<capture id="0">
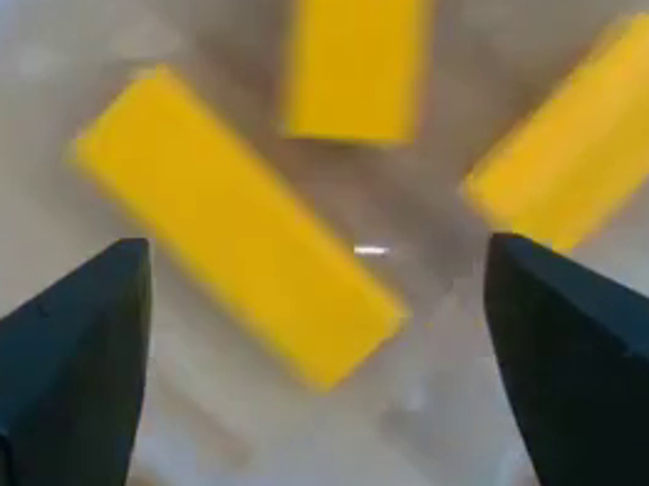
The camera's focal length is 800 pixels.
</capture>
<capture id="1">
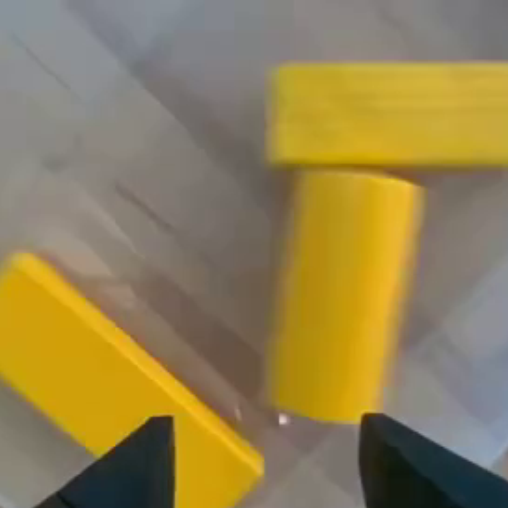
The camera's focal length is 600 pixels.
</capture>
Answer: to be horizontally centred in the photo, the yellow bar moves right.
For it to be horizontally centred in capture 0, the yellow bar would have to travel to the right.
